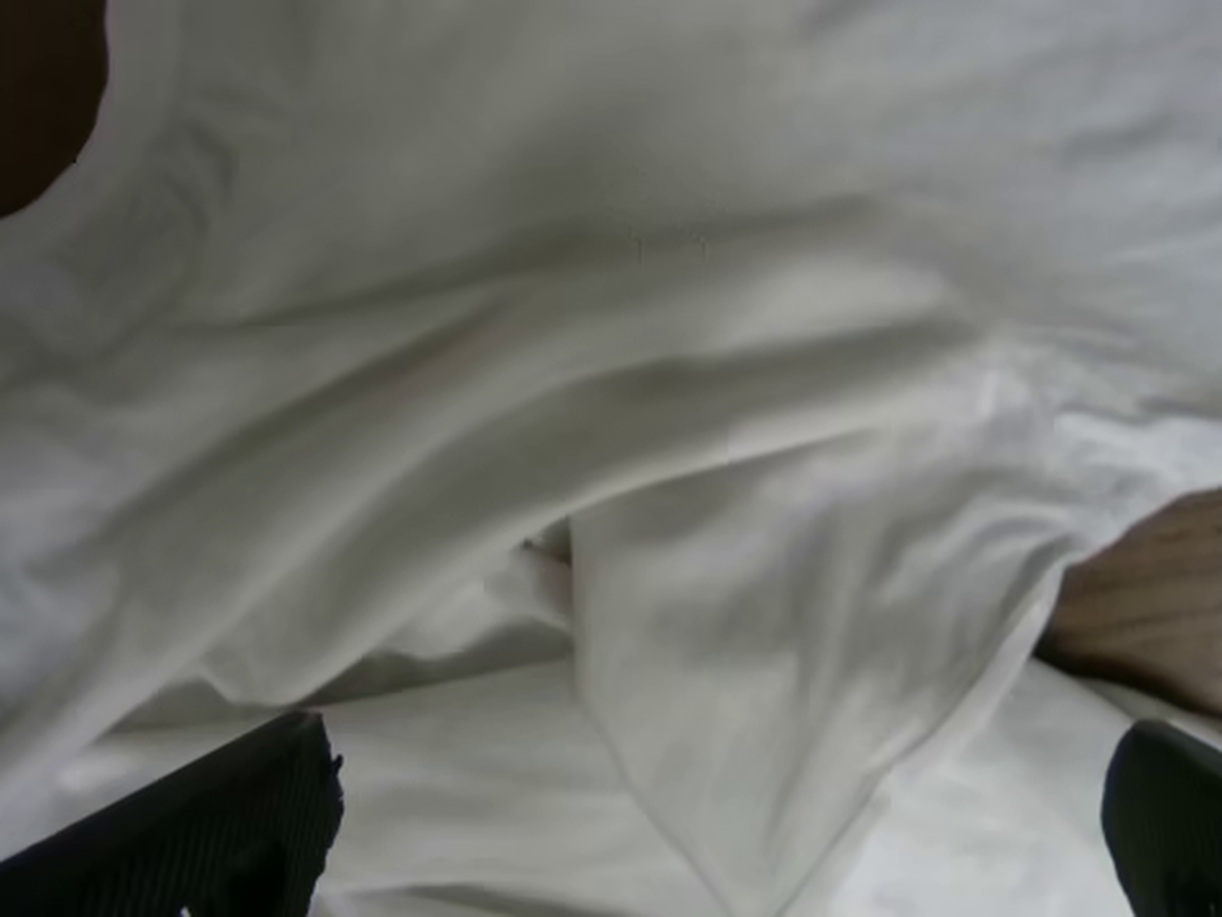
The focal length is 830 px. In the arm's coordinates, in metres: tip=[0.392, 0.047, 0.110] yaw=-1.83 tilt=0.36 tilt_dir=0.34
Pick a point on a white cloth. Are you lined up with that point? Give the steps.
White cloth: at (826, 291)
Where the gripper would land: (819, 531)
Gap right in the picture ≈ 0.001 m
Gap up in the picture ≈ 0.060 m
Picture right, in the arm's axes = (cos(yaw), sin(yaw)) = (cos(-1.83), sin(-1.83)) = (-0.256, -0.967)
Picture up, in the arm's axes = (-sin(yaw), cos(yaw)) = (0.967, -0.256)
Move = gap right × picture right + gap up × picture up = 0.001 × (-0.256, -0.967) + 0.060 × (0.967, -0.256) = (0.058, -0.016) m
Target = tip + move = (0.392, 0.047) + (0.058, -0.016) = (0.450, 0.031) m
Length of the move = √(0.058² + (-0.016)²) = 0.060 m
Lined up (within 0.02 m)? 0.060 ≥ 0.02, so no
